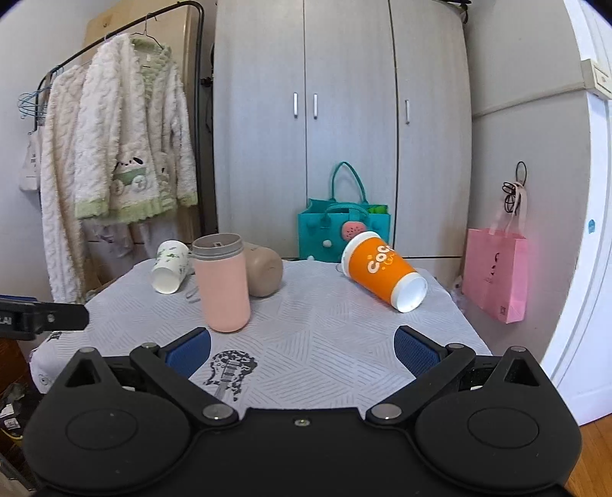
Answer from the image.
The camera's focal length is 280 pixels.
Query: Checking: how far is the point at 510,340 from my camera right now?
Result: 718 millimeters
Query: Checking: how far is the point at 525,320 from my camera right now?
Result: 656 millimeters
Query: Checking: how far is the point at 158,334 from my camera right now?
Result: 320 millimeters
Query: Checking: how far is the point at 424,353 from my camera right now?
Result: 100 millimeters
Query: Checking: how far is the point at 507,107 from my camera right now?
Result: 689 millimeters
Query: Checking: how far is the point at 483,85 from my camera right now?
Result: 806 millimeters
